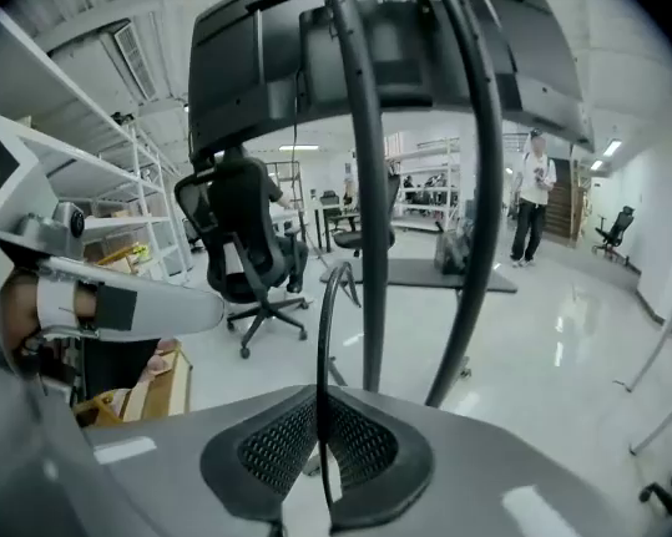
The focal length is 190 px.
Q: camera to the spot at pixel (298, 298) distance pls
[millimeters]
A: 1460 mm.
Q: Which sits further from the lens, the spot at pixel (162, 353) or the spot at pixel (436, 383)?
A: The spot at pixel (162, 353).
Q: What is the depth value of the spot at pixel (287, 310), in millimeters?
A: 1440 mm.
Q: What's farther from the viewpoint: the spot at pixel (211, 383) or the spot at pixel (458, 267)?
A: The spot at pixel (211, 383).
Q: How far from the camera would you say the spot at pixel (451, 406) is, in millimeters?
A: 649 mm.
